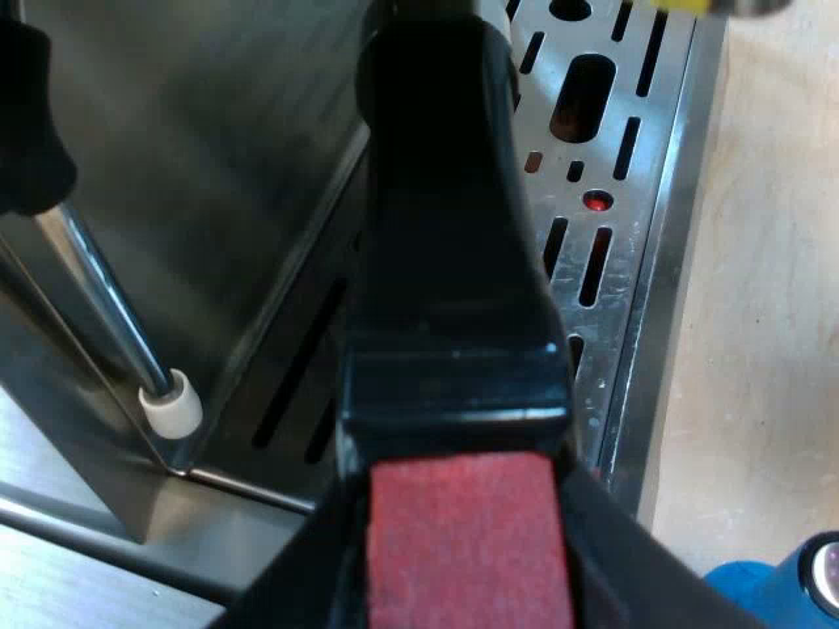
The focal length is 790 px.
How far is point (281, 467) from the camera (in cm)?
22.4
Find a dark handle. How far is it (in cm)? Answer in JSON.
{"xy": [36, 164], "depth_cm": 12.5}
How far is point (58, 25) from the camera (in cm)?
13.6
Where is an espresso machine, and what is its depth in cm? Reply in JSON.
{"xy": [190, 245], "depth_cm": 20.5}
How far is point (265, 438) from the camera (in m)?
0.233
